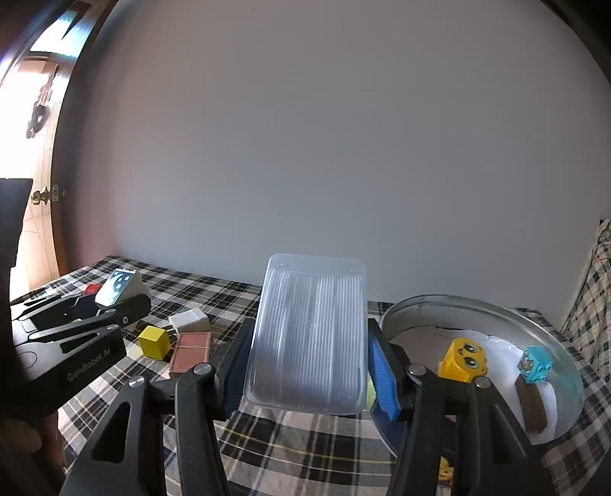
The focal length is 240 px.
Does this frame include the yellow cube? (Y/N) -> Y.
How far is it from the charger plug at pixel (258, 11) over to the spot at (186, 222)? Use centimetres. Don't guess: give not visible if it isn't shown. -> not visible
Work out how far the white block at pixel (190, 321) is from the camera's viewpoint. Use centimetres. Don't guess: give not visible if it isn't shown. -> 26.5
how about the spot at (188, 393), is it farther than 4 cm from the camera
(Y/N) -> Y.
